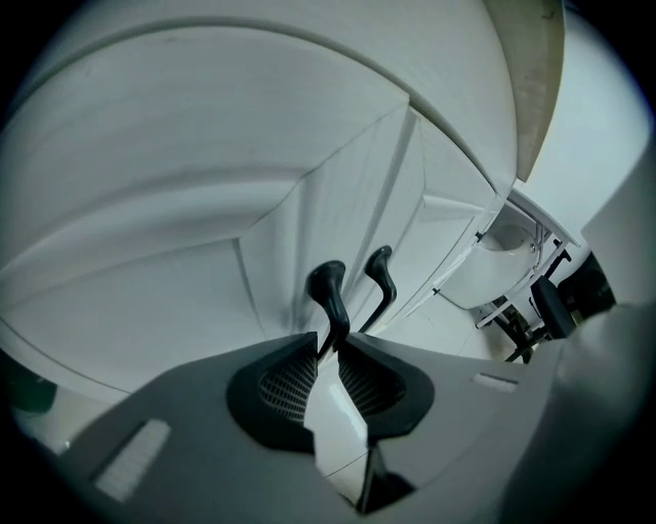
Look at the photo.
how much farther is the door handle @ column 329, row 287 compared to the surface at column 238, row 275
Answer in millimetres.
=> 21 mm.
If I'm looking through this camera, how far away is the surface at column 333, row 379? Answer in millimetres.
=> 474 mm.
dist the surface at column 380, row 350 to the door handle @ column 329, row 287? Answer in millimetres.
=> 48 mm.
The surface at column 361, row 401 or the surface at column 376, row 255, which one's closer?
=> The surface at column 361, row 401.
